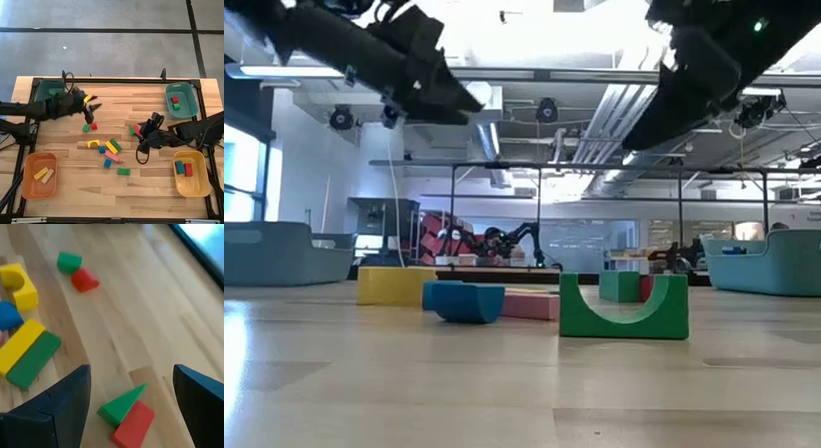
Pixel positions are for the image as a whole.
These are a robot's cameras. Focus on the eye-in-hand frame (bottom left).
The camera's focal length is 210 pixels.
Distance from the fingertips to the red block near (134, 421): one hundred thirty-six millimetres.
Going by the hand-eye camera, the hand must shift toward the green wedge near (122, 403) down.
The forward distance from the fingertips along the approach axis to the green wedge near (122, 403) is eighty-six millimetres.
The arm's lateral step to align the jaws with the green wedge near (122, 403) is two millimetres left.
